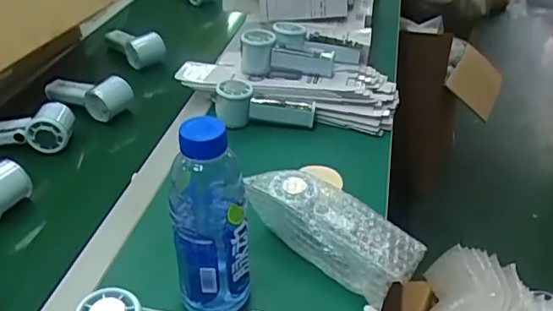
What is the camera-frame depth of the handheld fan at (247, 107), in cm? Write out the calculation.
Edges: (214, 103), (314, 103)
Real size parallel to the image plane: about 15.6 cm
Size in pixels = 314 - 214 = 100 px
Focal length: about 540 px
Depth = focal length * real size / size in pixels = 540 * 15.6 / 100 = 84.2 cm
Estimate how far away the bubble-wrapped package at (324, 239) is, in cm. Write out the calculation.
Edges: (254, 175), (406, 281)
Real size parallel to the image plane: about 20.6 cm
Size in pixels = sqrt((406 - 254)^2 + (281 - 175)^2) = 185 px
Depth = focal length * real size / size in pixels = 540 * 20.6 / 185 = 60.1 cm
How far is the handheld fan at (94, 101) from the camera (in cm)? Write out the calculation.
Edges: (47, 98), (133, 93)
Real size parallel to the image plane: about 14.1 cm
Size in pixels = sqrt((133 - 47)^2 + (98 - 93)^2) = 86 px
Depth = focal length * real size / size in pixels = 540 * 14.1 / 86 = 88.5 cm
